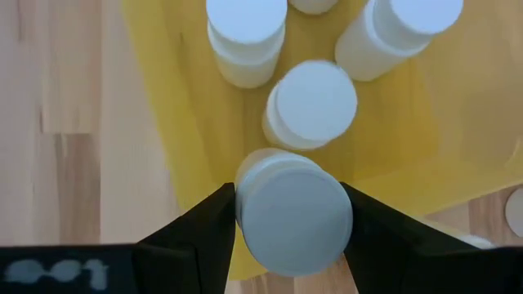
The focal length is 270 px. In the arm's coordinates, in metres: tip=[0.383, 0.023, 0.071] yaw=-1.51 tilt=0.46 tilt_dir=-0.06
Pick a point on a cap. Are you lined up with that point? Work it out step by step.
Cap: at (248, 203)
Where the gripper would land: (288, 196)
Error right in the image ~ -0.016 m
Error up in the image ~ 0.000 m
Image right, in the arm's axes = (cos(yaw), sin(yaw)) = (cos(-1.51), sin(-1.51)) = (0.061, -0.998)
Image up, in the arm's axes = (-sin(yaw), cos(yaw)) = (0.998, 0.061)
Move = error right * image right + error up * image up = -0.016 * (0.061, -0.998) + 0.000 * (0.998, 0.061) = (-0.001, 0.016) m
New position = tip + move = (0.383, 0.023) + (-0.001, 0.016) = (0.382, 0.039) m
Distance to move = sqrt((-0.001)**2 + 0.016**2) = 0.016 m
Lined up (within 0.02 m)? 0.016 < 0.02, so yes
